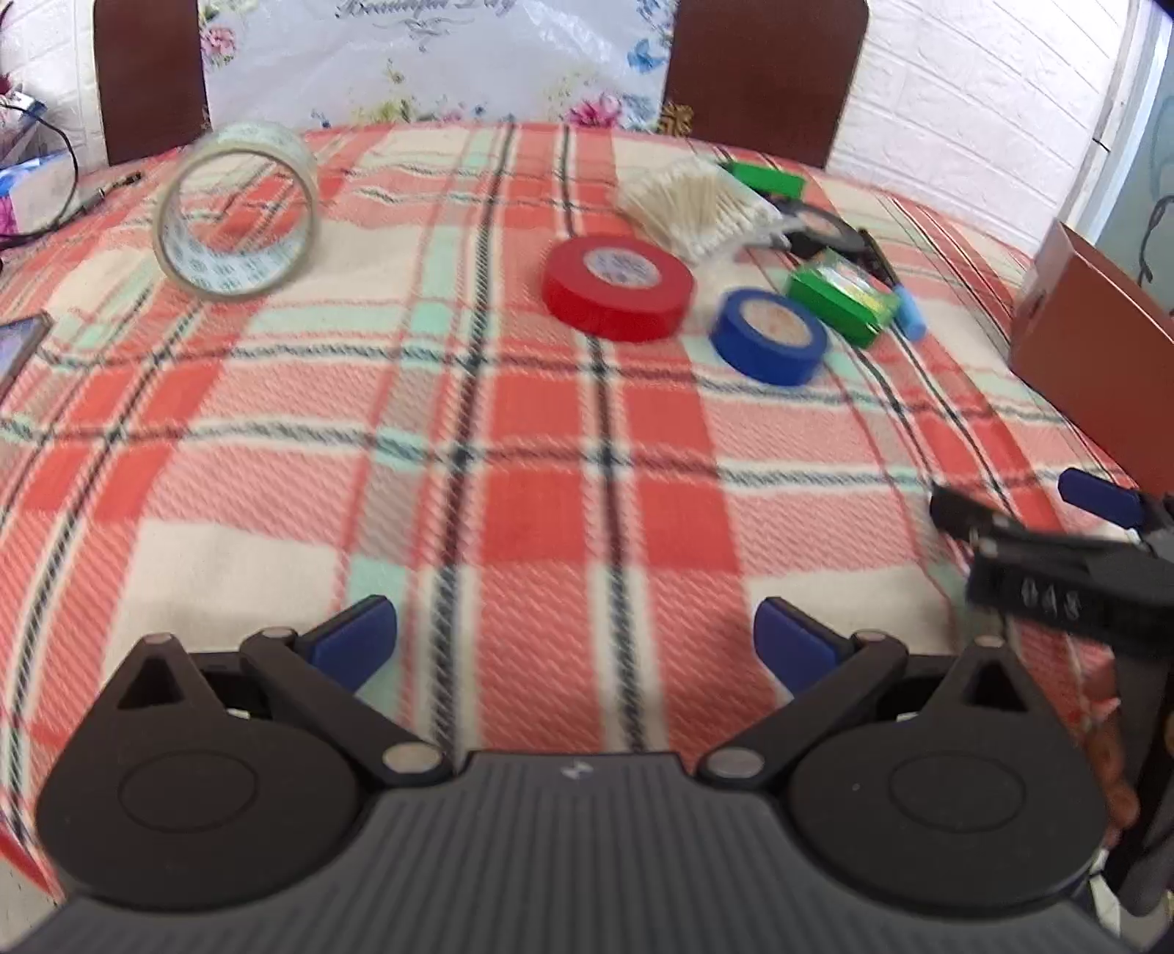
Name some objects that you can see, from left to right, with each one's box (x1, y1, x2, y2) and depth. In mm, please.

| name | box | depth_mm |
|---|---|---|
| clear tape roll | [153, 121, 318, 301] | 226 |
| red tape roll | [542, 236, 695, 342] | 236 |
| cotton swab pack | [617, 157, 786, 264] | 295 |
| brown chair | [661, 0, 869, 167] | 431 |
| blue tape roll | [710, 289, 828, 386] | 232 |
| green small box | [721, 161, 806, 200] | 343 |
| black round object | [778, 200, 868, 259] | 344 |
| green small box | [787, 250, 900, 348] | 274 |

